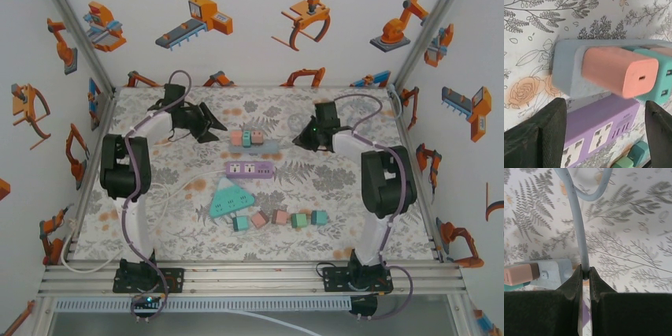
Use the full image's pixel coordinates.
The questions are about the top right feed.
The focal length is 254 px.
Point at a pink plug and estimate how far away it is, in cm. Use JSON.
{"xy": [618, 72], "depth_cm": 17.7}
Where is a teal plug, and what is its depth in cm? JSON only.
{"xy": [660, 79], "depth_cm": 20.6}
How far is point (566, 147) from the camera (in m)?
0.24
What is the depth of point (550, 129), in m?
0.10
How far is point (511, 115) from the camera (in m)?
0.20
